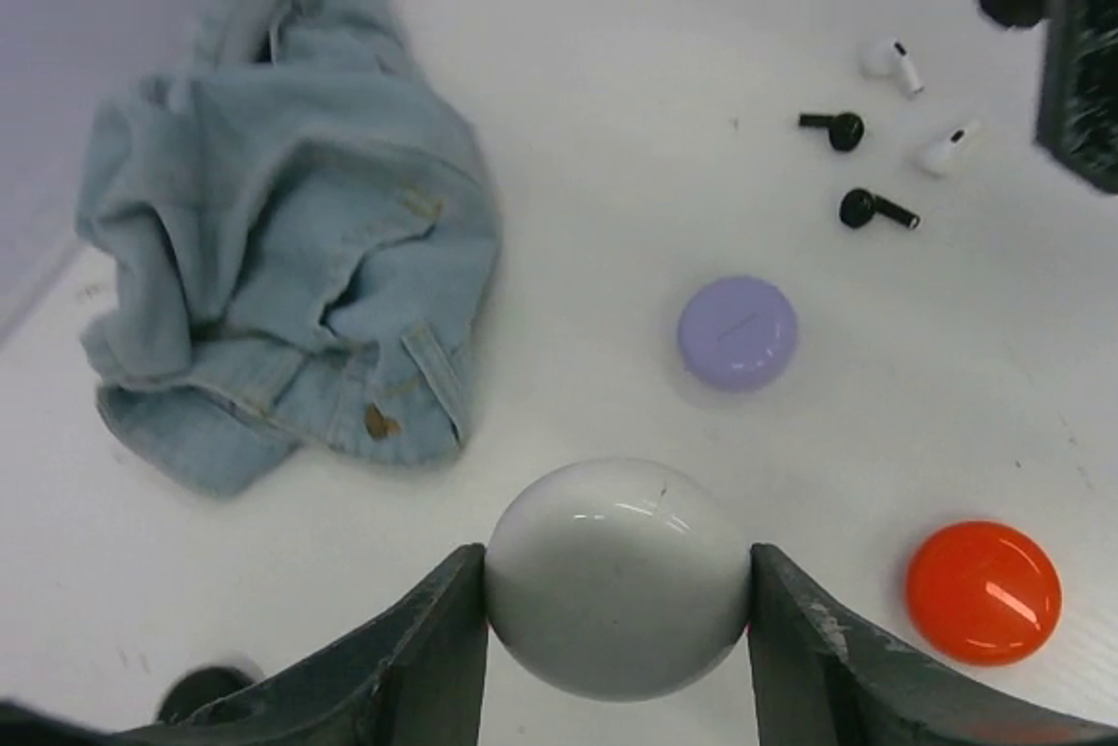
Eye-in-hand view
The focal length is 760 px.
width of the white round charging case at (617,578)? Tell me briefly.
It measures about 4.7 cm.
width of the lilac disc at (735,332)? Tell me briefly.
It measures about 4.9 cm.
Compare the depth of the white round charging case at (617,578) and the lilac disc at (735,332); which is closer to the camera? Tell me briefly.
The white round charging case is in front.
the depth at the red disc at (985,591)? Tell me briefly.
24.9 cm or so.
